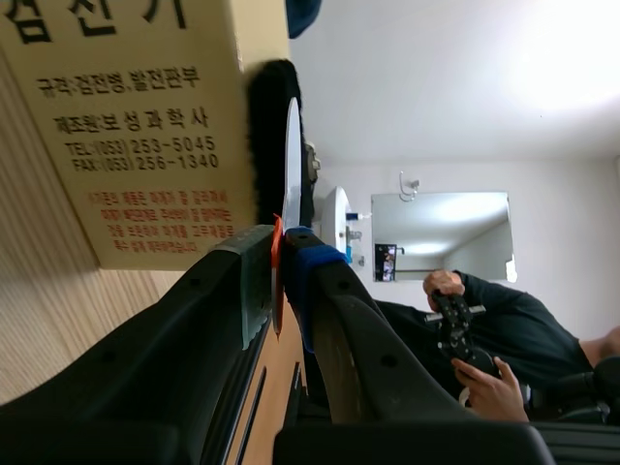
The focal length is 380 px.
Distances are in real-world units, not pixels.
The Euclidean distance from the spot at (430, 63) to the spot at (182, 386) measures 172.1 centimeters.
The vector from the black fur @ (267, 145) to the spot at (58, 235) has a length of 11.7 centimeters.
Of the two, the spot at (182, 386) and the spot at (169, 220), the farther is the spot at (169, 220).
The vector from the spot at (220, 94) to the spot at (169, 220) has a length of 7.0 centimeters.
